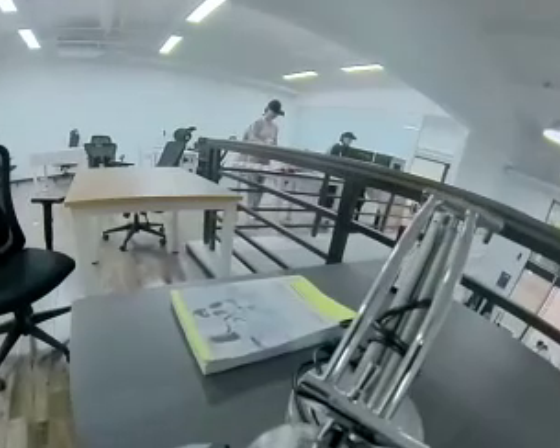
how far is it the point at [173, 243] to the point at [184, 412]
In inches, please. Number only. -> 96.0
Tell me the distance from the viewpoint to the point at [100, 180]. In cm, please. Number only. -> 147.9
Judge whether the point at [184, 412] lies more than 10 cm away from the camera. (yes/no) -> Yes.
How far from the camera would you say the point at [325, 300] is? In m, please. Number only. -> 0.466
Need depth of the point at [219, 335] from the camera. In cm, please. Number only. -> 34.2
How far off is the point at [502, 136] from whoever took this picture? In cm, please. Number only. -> 472.2
